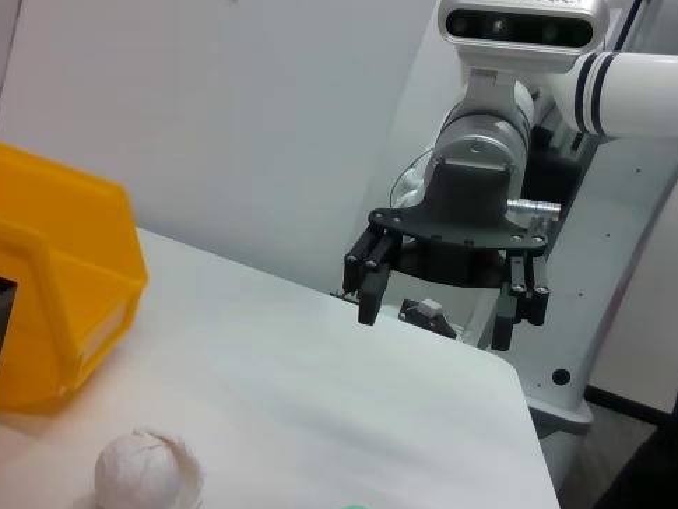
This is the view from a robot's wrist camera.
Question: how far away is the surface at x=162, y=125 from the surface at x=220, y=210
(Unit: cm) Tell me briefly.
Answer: Somewhere around 10.9 centimetres.

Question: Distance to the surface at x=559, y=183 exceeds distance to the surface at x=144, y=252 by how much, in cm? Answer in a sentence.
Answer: The gap is 130.1 centimetres.

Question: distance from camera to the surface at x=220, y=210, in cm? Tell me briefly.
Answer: Somewhere near 91.9 centimetres.

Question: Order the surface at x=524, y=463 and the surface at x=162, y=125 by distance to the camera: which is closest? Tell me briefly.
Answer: Should be the surface at x=524, y=463.

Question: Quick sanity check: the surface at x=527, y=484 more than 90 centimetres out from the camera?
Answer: No

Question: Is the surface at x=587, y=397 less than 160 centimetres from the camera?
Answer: No

